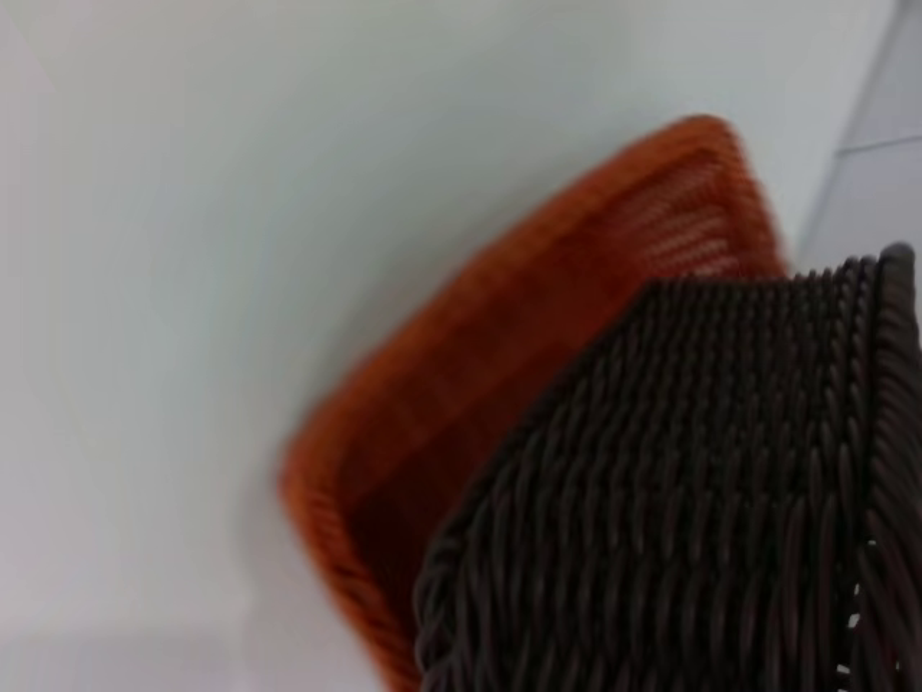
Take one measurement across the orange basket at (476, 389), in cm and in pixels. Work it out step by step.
True span ≈ 30.3 cm
Opposite edges: (330, 590), (732, 132)
Apparent span = √((732 - 330)² + (590 - 132)²) = 609 px
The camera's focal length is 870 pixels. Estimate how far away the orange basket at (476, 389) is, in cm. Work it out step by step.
Depth = focal length × true span / apparent span = 870 × 30.3 / 609 = 43.3 cm
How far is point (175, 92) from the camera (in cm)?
34.9
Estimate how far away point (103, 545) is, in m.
0.333
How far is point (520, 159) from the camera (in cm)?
46.2
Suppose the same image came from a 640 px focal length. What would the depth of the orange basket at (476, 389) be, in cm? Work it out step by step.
Depth = focal length × true span / apparent span = 640 × 30.3 / 609 = 31.8 cm
